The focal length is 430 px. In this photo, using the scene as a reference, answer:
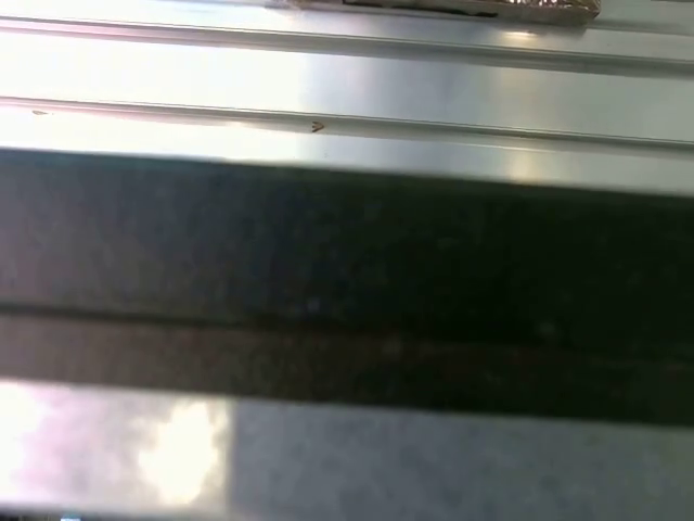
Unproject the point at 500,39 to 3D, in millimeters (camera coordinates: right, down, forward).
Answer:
(75, -109, 206)

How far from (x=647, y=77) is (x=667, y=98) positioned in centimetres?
1.4

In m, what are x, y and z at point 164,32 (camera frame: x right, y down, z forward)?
(-0.087, -0.112, 0.205)

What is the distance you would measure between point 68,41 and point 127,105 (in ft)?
0.14

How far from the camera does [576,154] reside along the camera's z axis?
0.671ft

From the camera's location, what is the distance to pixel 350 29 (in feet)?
0.68

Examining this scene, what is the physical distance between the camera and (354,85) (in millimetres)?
205

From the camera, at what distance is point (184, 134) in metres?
0.20

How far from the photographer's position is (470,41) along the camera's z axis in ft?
0.68

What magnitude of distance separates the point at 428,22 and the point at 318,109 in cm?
6.8

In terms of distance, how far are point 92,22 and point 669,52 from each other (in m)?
0.28

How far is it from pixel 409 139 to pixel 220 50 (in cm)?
10.0

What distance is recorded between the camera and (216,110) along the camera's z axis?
20.3 cm

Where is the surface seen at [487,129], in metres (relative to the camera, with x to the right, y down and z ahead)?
(0.068, -0.065, 0.204)

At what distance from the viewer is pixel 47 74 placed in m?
0.20

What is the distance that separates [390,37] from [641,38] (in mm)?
122

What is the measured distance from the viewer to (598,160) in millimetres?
204

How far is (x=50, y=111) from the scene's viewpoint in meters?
0.20
